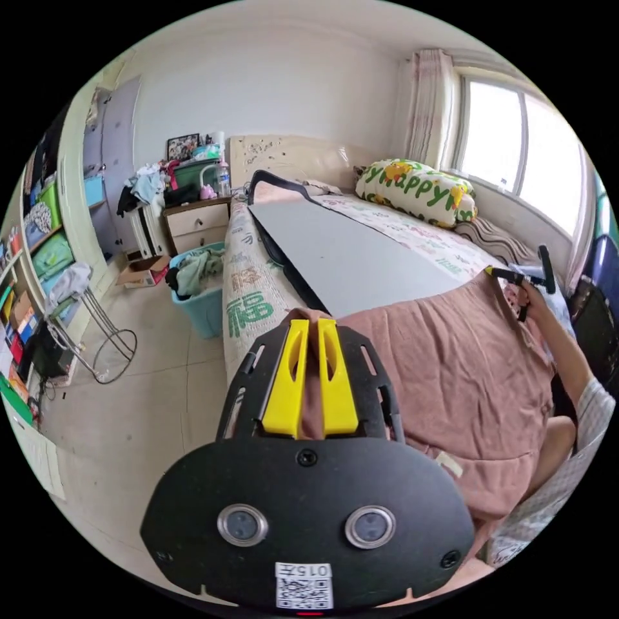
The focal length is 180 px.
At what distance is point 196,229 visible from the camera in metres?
1.22

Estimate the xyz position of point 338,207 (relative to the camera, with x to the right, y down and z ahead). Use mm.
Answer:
(189, -760, 1132)

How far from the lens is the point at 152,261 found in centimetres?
113.9

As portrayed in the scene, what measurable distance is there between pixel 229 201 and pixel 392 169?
1442mm

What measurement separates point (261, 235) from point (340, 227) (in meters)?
0.33

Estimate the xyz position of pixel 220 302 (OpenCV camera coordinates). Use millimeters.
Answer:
(-398, -56, 737)

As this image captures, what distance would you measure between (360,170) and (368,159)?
412mm

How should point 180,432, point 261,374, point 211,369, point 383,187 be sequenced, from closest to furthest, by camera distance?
point 261,374
point 180,432
point 211,369
point 383,187

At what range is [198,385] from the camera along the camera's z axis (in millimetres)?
667

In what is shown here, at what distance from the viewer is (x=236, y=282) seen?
1.363 ft

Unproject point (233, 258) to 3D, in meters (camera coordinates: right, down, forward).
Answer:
(-0.245, -0.179, 0.520)

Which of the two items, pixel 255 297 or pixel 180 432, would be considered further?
pixel 180 432

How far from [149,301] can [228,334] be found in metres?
1.30

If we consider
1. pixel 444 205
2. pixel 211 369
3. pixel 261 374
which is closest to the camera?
pixel 261 374

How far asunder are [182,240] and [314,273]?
4.804 ft

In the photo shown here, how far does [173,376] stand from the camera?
2.229 ft

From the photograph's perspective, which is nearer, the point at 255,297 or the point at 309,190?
the point at 255,297

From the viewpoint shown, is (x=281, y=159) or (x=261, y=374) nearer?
(x=261, y=374)

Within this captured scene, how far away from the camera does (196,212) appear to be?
1132 millimetres

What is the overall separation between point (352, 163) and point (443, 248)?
1799 mm

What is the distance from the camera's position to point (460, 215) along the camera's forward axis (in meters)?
1.00

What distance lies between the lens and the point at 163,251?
4.030 feet

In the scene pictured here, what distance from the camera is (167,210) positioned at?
102.7cm
